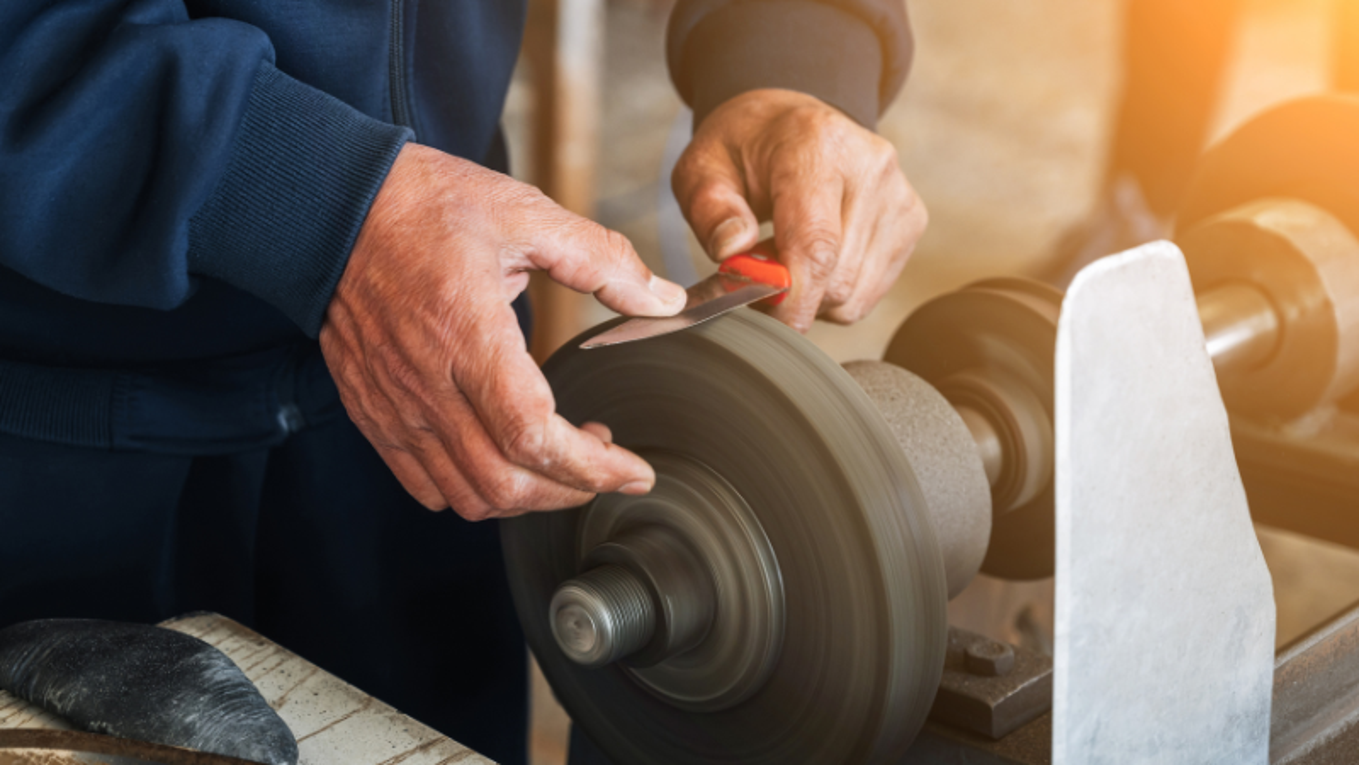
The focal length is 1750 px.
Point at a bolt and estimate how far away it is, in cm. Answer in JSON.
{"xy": [602, 616], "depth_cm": 67.2}
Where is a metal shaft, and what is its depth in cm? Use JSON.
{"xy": [1223, 337], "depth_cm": 97.8}
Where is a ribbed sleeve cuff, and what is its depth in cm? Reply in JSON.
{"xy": [291, 196], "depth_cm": 66.7}
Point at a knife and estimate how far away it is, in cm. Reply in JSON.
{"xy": [710, 298], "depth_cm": 71.9}
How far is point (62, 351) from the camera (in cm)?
78.4
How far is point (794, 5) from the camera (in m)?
0.930
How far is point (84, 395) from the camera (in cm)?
78.8
